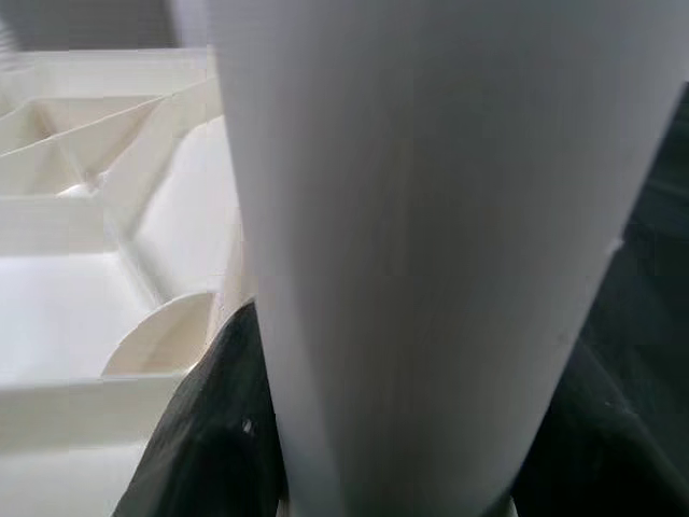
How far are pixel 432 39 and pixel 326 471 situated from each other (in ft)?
0.18

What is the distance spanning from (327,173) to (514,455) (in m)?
0.04

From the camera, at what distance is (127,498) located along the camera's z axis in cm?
5.5

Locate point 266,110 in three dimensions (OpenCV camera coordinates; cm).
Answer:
(-1.0, -1.8, 5.4)

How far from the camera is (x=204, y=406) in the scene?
0.189 feet

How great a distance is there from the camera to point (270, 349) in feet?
0.20

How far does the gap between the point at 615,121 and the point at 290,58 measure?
0.04m

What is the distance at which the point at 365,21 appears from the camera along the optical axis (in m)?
0.04

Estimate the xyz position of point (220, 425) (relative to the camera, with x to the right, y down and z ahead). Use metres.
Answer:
(-0.016, 0.022, 0.056)

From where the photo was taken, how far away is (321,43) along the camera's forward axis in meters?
0.05

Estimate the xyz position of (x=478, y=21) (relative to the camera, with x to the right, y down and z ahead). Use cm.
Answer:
(1.4, -2.4, 4.4)

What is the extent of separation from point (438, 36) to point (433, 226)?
0.069 feet

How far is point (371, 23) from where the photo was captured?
45 mm

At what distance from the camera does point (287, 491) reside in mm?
65

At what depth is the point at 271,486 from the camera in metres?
0.06

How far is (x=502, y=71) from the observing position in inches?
1.81
